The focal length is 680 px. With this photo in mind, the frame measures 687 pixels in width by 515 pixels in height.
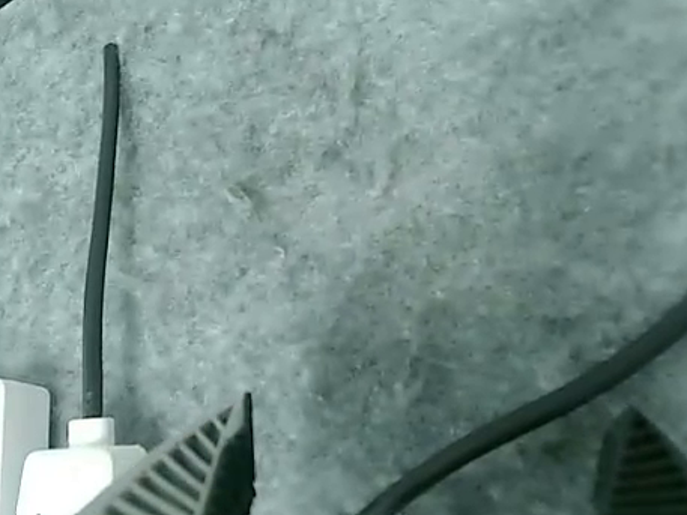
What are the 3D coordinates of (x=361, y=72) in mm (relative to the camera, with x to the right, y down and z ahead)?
(4, -44, 165)

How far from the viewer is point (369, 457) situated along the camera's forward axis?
0.465 ft

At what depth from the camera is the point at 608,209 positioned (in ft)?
0.46

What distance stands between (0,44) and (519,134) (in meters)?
0.16

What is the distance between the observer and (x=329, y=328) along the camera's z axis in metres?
0.15

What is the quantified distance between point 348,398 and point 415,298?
26mm

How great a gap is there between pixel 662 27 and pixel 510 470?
9.6cm

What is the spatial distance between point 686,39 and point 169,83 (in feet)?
0.40

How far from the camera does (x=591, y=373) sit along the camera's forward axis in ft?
0.43

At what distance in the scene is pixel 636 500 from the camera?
0.312ft

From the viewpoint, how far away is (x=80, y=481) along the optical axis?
5.45 inches

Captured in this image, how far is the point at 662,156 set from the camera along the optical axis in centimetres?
14.0

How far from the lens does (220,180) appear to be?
0.556ft

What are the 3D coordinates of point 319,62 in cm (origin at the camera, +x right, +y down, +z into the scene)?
(-0.6, -4.8, 16.9)

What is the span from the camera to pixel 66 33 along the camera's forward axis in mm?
200

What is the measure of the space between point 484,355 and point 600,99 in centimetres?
5.8

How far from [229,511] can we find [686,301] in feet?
0.29

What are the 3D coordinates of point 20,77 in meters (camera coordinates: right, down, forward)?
(-0.096, -0.054, 0.202)
